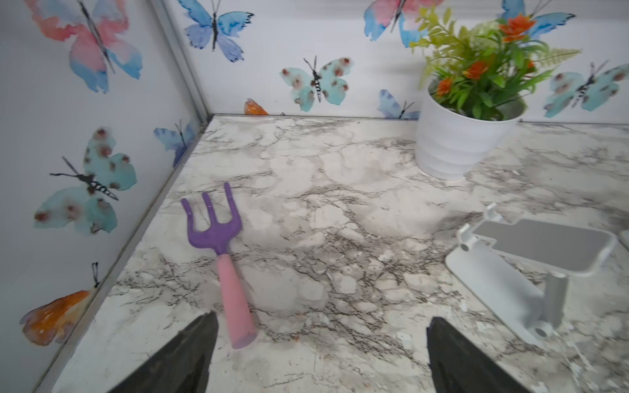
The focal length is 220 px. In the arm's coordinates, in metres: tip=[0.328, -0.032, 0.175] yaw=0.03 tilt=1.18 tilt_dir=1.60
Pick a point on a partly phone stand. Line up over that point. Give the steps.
Partly phone stand: at (490, 274)
Going straight down, the gripper lands at: (317, 370)
Error right in the picture ≈ 0.218 m
Error up in the picture ≈ 0.092 m
Picture right, in the arm's axes = (cos(yaw), sin(yaw)) = (cos(0.03), sin(0.03)) = (1.000, 0.030)
Picture up, in the arm's axes = (-sin(yaw), cos(yaw)) = (-0.030, 1.000)
Move = error right × picture right + error up × picture up = 0.218 × (1.000, 0.030) + 0.092 × (-0.030, 1.000) = (0.215, 0.099) m
New position = tip + move = (0.328, -0.032) + (0.215, 0.099) = (0.543, 0.067) m
Distance to move = √(0.215² + 0.099²) = 0.237 m
Lined up to begin with (within 0.02 m)? 0.237 ≥ 0.02, so no
